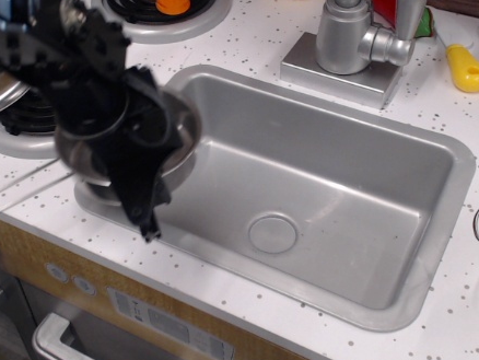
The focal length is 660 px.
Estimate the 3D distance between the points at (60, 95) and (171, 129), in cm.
6.7
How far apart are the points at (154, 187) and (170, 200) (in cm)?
3.2
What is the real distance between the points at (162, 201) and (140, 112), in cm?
10.4
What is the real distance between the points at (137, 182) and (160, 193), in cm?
3.4
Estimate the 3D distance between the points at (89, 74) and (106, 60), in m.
0.01
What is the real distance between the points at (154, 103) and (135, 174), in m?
0.05
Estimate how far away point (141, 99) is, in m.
0.34
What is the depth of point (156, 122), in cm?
35.2
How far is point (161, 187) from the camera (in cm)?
39.8
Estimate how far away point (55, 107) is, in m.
0.33
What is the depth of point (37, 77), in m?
0.31
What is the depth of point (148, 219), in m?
0.37
